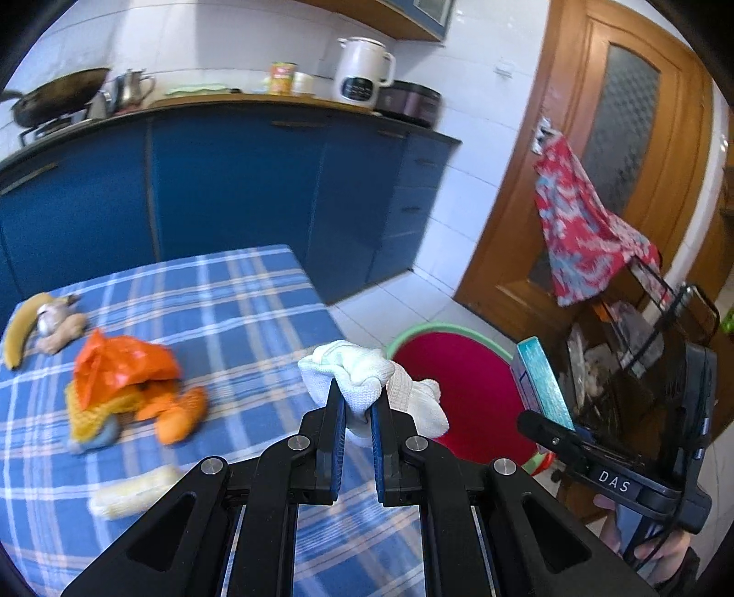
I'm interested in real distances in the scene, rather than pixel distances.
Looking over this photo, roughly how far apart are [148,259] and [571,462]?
0.759 meters

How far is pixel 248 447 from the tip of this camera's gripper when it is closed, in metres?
0.139

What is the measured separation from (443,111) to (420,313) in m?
1.016

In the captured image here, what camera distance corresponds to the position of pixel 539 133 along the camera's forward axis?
813 mm

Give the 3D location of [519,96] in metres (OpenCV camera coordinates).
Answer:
(0.688, -0.945, 0.807)

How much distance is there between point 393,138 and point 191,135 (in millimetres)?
680

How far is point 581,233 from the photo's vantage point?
71.8cm

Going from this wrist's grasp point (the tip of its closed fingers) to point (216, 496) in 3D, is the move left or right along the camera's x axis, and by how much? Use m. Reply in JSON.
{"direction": "left", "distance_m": 0.034}

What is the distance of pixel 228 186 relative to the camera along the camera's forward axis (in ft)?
1.853

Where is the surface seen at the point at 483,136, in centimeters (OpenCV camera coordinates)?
(55.9, -80.9, 101.9)

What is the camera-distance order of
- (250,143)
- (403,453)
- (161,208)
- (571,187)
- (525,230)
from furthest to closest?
(525,230) → (571,187) → (250,143) → (161,208) → (403,453)

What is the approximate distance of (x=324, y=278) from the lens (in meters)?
1.063

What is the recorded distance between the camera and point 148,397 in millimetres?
187

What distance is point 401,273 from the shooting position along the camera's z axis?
1.522 meters

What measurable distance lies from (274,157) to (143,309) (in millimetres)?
507

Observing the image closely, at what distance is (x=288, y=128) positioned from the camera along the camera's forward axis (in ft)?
1.893

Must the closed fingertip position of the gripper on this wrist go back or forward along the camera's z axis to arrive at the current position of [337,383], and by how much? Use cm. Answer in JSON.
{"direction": "back", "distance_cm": 2.1}

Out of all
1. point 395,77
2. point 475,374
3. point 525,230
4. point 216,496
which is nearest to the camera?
point 216,496

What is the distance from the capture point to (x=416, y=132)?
0.884 metres

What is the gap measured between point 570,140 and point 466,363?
1.073m

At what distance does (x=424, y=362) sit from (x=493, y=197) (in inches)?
41.73

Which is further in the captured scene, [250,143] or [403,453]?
[250,143]

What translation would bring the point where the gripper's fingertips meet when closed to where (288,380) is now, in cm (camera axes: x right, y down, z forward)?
(-7.0, 3.0, 13.3)

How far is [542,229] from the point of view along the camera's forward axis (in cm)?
99.6

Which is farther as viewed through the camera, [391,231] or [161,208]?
[391,231]

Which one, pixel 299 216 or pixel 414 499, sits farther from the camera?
pixel 299 216

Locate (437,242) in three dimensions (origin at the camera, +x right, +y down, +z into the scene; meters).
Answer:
(0.403, -0.374, 1.418)
